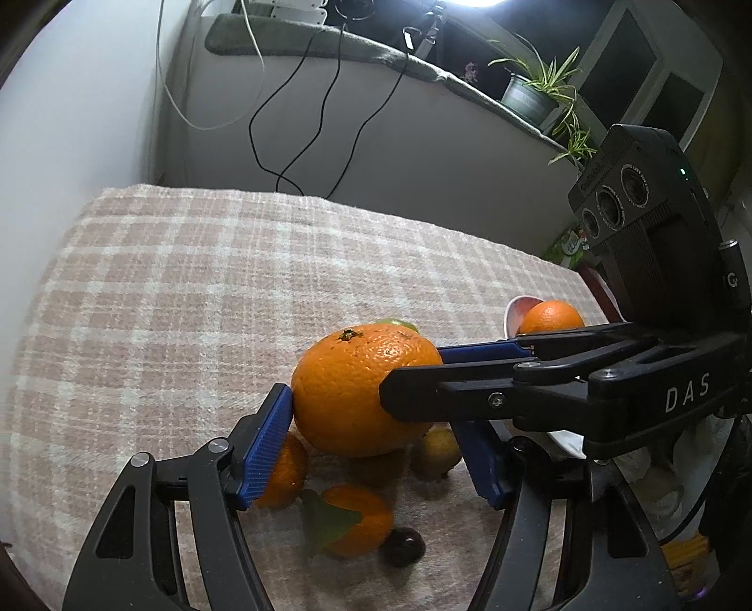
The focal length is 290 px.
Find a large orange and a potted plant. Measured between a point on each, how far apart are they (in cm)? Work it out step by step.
Large orange: pixel (362, 388), depth ~ 10.1 cm
Potted plant: pixel (531, 94), depth ~ 48.0 cm
Offset in the image plane ~ 69.8 cm
Depth offset = 48.0 - 10.1 = 37.9 cm
Straight-line distance = sqrt(offset in the image plane**2 + depth offset**2) = sqrt(69.8**2 + 37.9**2) = 79.4 cm
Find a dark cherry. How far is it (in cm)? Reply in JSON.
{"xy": [402, 545], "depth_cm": 10.7}
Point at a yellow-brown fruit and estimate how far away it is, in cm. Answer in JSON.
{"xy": [435, 451], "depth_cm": 14.3}
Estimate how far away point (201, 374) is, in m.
0.140
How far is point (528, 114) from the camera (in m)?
0.522
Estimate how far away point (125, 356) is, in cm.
12.2
